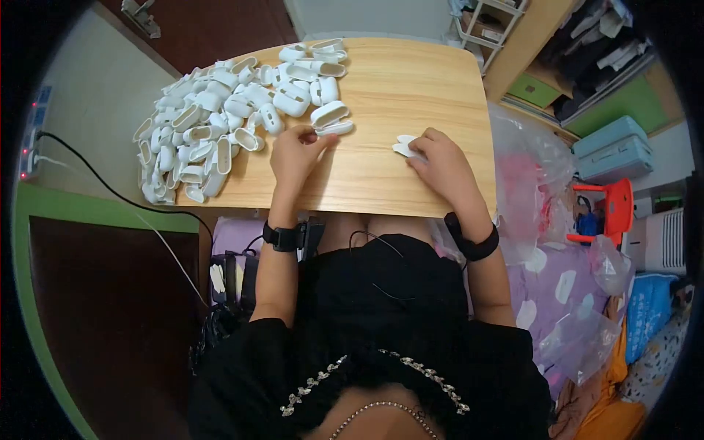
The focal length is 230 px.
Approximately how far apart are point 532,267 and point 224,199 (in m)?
0.794

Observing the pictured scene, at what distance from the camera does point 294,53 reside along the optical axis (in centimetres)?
35.4

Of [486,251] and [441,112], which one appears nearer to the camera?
[486,251]

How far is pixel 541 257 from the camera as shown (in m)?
0.495

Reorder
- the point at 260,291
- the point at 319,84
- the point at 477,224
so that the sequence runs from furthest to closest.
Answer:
the point at 319,84 > the point at 260,291 > the point at 477,224

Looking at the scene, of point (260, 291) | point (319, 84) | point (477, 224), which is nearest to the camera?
point (477, 224)

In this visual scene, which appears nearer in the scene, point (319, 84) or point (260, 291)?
point (260, 291)

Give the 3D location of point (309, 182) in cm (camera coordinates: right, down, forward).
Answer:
(-8.2, -7.7, 37.4)

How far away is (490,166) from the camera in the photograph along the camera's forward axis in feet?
1.157

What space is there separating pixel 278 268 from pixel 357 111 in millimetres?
298

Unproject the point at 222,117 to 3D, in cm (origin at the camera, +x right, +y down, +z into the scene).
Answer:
(-26.8, -21.8, 35.0)

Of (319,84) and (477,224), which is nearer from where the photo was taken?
(477,224)

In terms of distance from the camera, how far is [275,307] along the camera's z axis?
309 millimetres

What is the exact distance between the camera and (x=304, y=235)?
34.2cm

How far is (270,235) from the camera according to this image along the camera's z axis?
1.004 ft

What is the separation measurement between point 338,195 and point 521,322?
632mm

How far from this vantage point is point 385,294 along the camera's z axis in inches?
16.38

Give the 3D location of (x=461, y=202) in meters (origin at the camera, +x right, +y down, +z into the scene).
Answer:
(0.133, -0.032, 0.266)

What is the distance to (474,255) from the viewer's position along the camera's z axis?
0.295 m

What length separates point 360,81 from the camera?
373 mm

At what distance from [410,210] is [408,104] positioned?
0.646ft

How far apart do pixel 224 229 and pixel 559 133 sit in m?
1.706

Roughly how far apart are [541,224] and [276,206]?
103.8 centimetres
